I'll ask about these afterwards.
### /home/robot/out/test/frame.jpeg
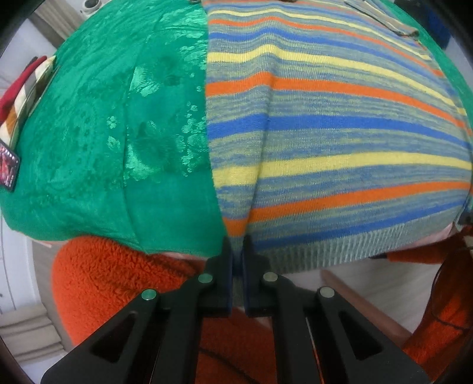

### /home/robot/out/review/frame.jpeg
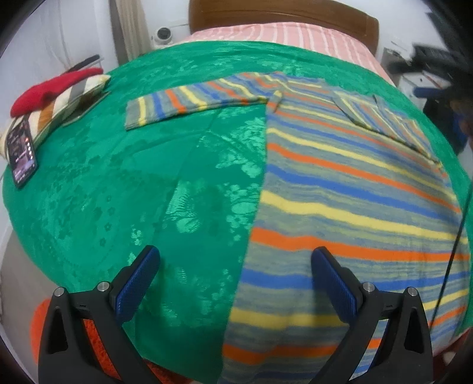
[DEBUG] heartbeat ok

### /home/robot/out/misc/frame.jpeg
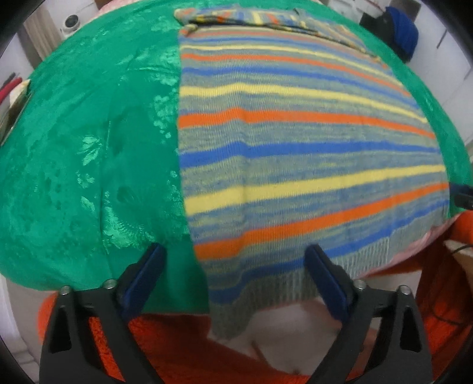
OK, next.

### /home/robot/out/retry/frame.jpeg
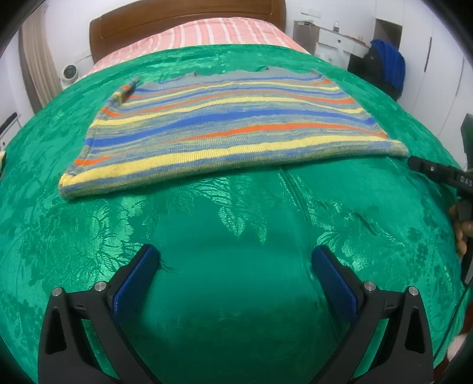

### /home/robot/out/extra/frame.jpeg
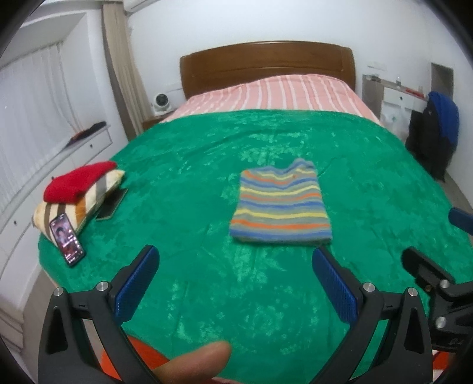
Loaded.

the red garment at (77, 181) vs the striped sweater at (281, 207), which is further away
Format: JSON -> {"estimate": "red garment"}
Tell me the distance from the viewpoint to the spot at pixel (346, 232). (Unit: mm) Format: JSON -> {"estimate_mm": 322}
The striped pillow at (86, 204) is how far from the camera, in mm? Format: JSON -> {"estimate_mm": 449}
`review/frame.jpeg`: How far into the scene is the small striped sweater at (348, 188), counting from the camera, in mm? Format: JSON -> {"estimate_mm": 140}
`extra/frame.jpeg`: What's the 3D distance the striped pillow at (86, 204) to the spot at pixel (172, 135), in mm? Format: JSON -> {"estimate_mm": 597}
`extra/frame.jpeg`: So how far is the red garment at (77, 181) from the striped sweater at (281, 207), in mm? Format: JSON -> {"estimate_mm": 660}
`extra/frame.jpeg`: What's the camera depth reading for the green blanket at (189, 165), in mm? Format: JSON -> {"estimate_mm": 611}
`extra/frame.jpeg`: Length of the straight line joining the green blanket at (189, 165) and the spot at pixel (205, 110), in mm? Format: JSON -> {"estimate_mm": 860}
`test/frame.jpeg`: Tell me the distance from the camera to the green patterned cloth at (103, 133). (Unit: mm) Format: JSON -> {"estimate_mm": 110}
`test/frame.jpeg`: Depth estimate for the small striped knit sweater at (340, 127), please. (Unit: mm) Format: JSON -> {"estimate_mm": 92}
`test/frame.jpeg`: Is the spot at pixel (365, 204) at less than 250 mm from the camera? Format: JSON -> {"estimate": true}
